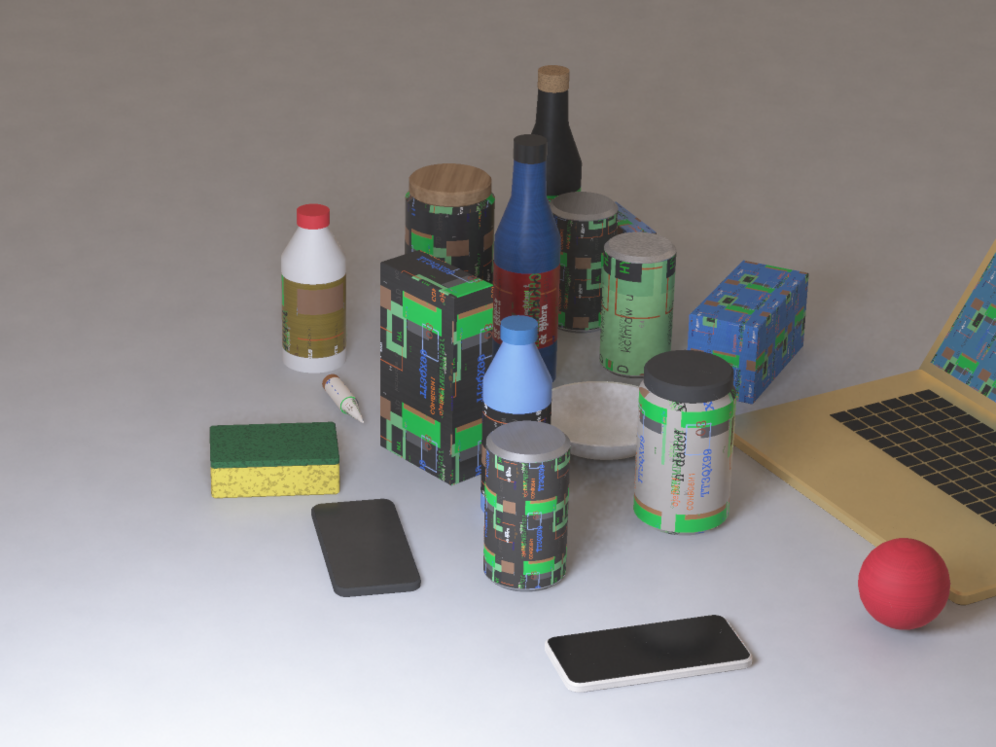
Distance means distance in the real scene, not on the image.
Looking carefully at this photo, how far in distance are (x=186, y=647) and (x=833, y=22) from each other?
167.9cm

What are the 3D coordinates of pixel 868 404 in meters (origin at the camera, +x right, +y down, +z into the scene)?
(0.332, 0.027, 2.383)

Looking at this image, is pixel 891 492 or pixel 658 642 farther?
pixel 891 492

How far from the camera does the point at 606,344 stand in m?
2.445

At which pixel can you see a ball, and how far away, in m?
(904,584), 2.013 m

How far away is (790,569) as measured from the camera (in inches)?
84.08

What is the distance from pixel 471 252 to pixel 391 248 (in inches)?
8.44

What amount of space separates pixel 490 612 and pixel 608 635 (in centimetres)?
10.1

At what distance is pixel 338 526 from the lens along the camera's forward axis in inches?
85.30

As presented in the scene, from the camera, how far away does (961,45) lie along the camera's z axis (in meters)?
3.334

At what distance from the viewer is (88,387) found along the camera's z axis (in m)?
2.407

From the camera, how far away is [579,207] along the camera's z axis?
98.31 inches

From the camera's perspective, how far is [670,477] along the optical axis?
2155 mm

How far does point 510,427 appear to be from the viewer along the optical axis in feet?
6.833

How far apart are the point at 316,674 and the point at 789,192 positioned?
42.76 inches

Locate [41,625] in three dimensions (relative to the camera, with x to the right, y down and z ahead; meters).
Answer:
(-0.350, 0.193, 2.033)

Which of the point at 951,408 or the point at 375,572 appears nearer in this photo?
the point at 375,572

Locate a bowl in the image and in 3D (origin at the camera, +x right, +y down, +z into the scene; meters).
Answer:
(597,418), at (0.089, 0.040, 2.359)

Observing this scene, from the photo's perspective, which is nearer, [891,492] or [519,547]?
[519,547]
